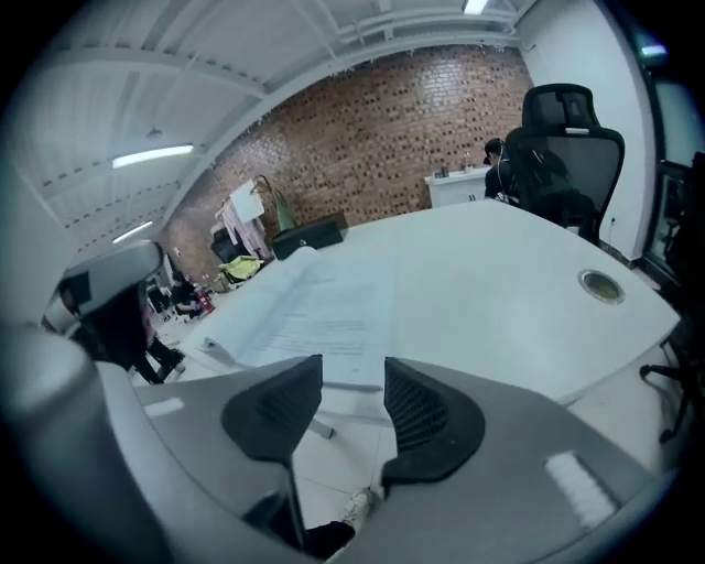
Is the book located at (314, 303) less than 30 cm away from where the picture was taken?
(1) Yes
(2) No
(1) Yes
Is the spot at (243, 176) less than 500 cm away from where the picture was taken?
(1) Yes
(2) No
(1) Yes
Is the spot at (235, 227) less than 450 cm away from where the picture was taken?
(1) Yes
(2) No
(1) Yes
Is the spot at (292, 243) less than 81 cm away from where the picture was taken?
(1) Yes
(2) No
(1) Yes
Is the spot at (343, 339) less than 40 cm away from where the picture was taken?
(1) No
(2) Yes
(2) Yes
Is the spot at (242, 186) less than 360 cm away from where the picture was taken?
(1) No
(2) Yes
(2) Yes
